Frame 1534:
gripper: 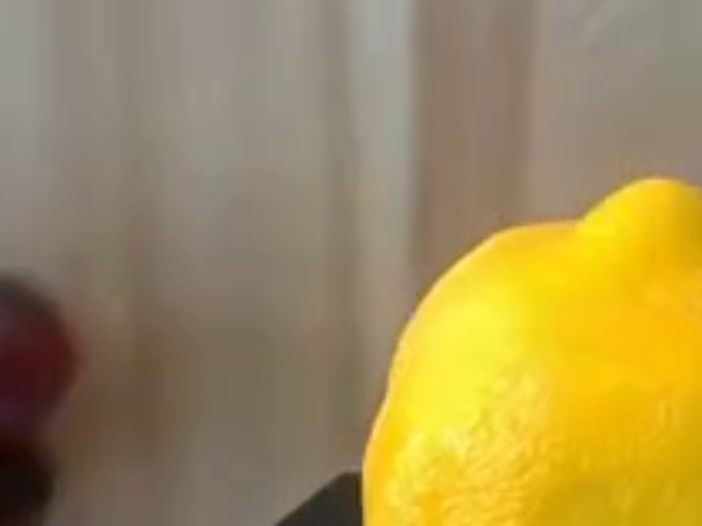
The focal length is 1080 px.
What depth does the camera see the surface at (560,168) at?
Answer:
It's 4.7 inches away.
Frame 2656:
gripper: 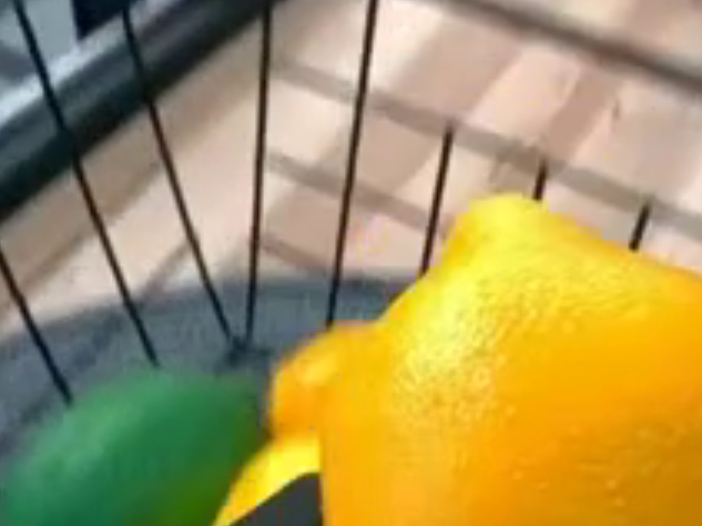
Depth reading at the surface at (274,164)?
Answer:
About 15.0 inches from the camera.
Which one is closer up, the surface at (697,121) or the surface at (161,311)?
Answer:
The surface at (161,311) sits closer.
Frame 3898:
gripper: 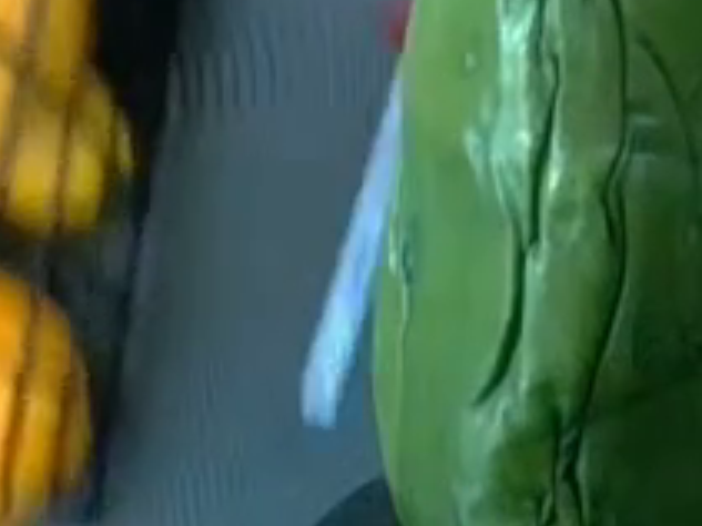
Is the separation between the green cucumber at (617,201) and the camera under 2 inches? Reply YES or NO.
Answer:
NO
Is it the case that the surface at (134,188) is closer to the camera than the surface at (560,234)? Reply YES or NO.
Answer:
NO
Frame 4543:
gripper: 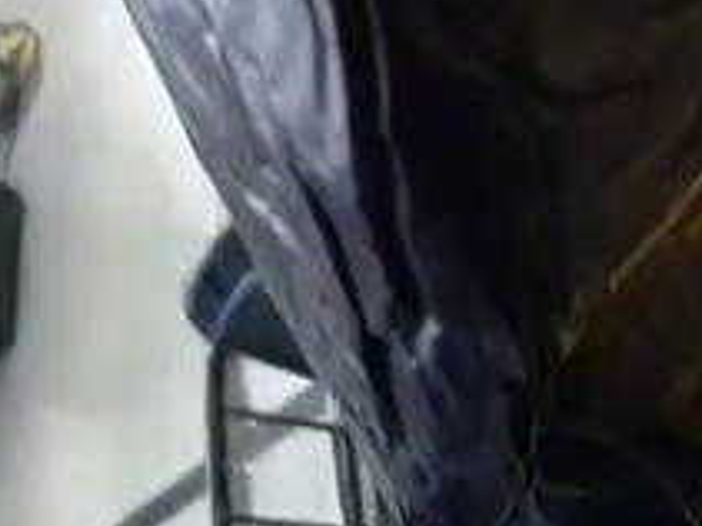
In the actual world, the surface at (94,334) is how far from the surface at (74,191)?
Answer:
Looks like 23.3 inches.
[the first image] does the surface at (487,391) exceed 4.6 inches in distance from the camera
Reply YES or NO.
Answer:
NO
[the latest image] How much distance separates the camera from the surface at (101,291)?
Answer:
The camera is 113.9 inches from the surface at (101,291).
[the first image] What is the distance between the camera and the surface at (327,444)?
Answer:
Somewhere near 5.0 inches.
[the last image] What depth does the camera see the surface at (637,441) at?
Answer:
About 2.6 inches from the camera.
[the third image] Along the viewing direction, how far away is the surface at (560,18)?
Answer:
It's about 2.9 inches away.
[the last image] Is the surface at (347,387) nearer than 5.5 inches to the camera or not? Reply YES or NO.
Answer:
YES
